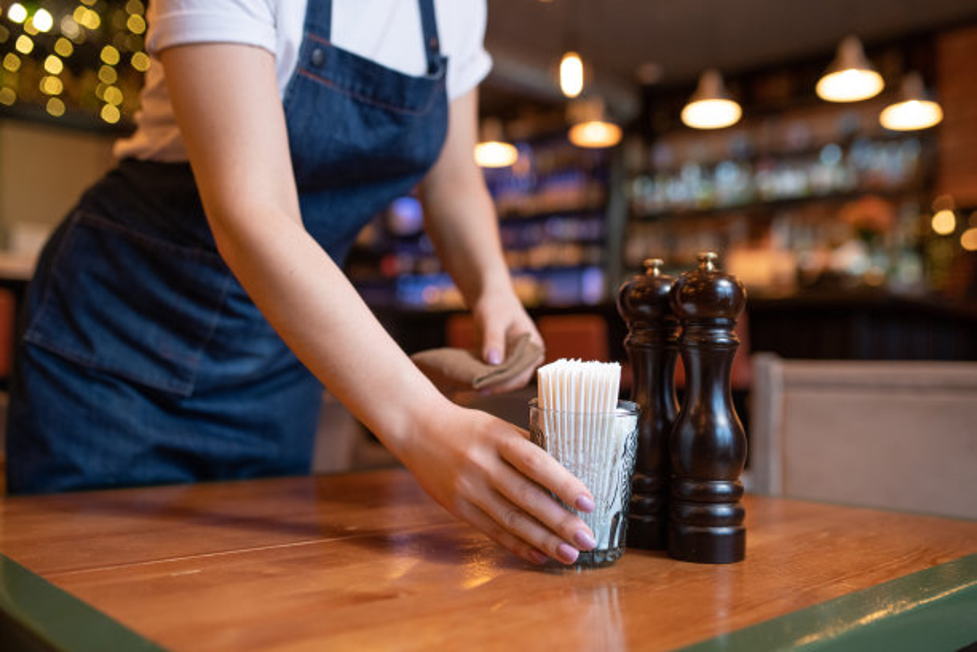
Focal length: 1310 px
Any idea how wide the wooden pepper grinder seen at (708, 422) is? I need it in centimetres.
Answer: 5.0 centimetres or so.
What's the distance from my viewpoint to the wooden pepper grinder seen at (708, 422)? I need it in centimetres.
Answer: About 102.8 centimetres.
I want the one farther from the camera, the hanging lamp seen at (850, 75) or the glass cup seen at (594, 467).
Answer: The hanging lamp, I'd say.
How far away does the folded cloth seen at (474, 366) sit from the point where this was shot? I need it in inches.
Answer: 46.4 inches.
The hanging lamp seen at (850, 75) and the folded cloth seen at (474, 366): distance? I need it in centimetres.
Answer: My estimate is 400.3 centimetres.
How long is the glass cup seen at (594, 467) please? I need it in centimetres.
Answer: Around 11.2 centimetres long.
